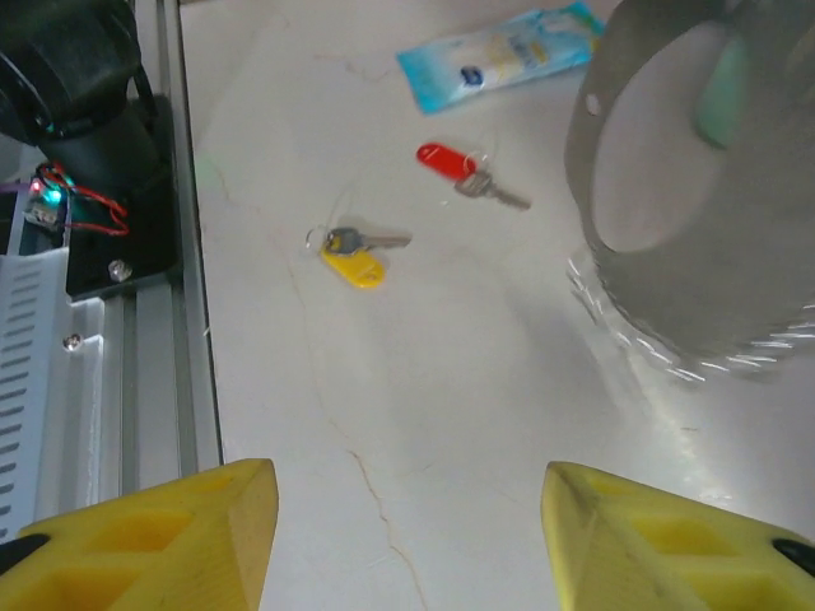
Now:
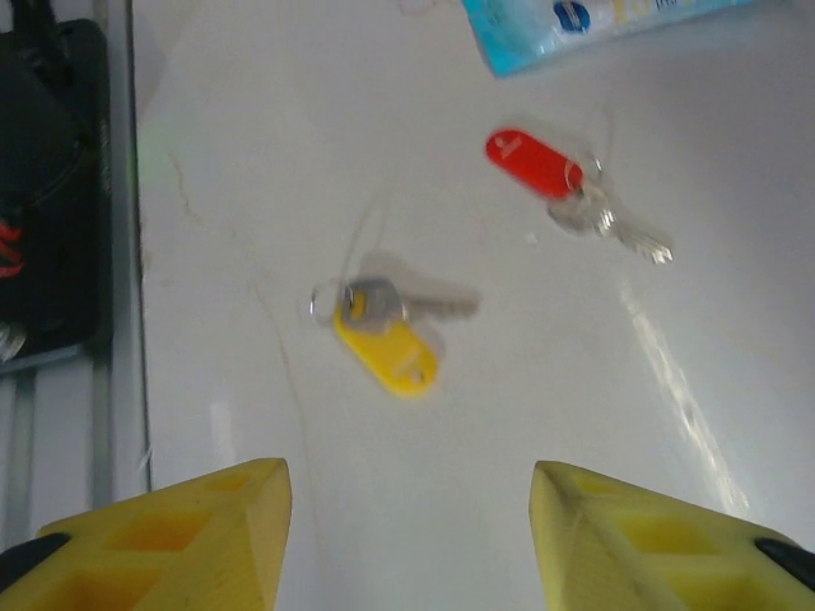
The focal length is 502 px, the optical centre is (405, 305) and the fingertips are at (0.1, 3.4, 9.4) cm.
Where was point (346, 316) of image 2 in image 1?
[329, 249]
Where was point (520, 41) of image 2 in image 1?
[440, 93]
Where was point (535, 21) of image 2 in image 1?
[450, 80]
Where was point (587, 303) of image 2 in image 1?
[477, 235]
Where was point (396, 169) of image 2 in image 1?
[360, 169]
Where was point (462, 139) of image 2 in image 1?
[402, 151]
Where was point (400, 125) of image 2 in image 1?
[363, 145]
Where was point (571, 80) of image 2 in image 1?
[472, 114]
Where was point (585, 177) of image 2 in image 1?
[476, 165]
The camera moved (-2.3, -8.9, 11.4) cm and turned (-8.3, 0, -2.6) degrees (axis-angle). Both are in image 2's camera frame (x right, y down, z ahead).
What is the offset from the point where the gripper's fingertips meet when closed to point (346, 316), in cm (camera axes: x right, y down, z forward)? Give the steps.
In image 1: (329, 249)
Lens distortion: small
Corrected for the turn = (329, 249) rotated by (8.3, 0, 2.6) degrees = (331, 170)
Disparity in y = 170 - 316 = -146 px
Pixels from centre = 170 - 305 = -135 px
Depth = (focal length * move down - pixels from centre * move ahead) / disparity = (502 * (-8.9) - (-135) * 11.4) / (-146) = (-4467.8 - (-1539)) / (-146) = -2928.8 / (-146) = 20.1 cm
Right of the camera = (x - centre x) * depth / focal length = (346 - 405) * 20.1 / 502 = -2.4 cm
Down from the camera = (y - centre y) * depth / focal length = (316 - 305) * 20.1 / 502 = 0.4 cm
Offset = (right, down, depth) - fingertips = (-2.4, 0.4, 20.1) - (0.1, 3.4, 9.4) = (-2.5, -3.0, 10.7) cm
Would the fingertips close on that exact spot? no
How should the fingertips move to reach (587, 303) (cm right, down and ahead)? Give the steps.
In image 1: (477, 235)
Lens distortion: small
Corrected for the turn = (477, 235) rotated by (8.3, 0, 2.6) degrees = (484, 162)
Disparity in y = 162 - 303 = -141 px
Pixels from centre = 162 - 305 = -143 px
Depth = (focal length * move down - pixels from centre * move ahead) / disparity = (502 * (-8.9) - (-143) * 11.4) / (-141) = (-4467.8 - (-1630.2)) / (-141) = -2837.6 / (-141) = 20.1 cm
Right of the camera = (x - centre x) * depth / focal length = (587 - 405) * 20.1 / 502 = 7.3 cm
Down from the camera = (y - centre y) * depth / focal length = (303 - 305) * 20.1 / 502 = -0.1 cm
Offset = (right, down, depth) - fingertips = (7.3, -0.1, 20.1) - (0.1, 3.4, 9.4) = (7.2, -3.5, 10.7) cm
Would the fingertips close on that exact spot? no
